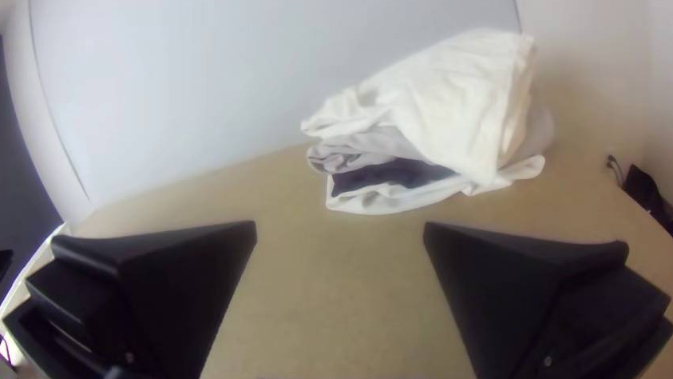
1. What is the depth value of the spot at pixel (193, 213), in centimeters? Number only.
44.6
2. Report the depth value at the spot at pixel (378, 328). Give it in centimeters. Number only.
19.0
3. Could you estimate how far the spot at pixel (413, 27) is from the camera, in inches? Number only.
23.0
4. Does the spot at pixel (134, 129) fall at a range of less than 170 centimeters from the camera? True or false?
True.
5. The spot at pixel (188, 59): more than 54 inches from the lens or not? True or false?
False.
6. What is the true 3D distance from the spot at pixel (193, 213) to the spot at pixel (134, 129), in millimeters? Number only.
573
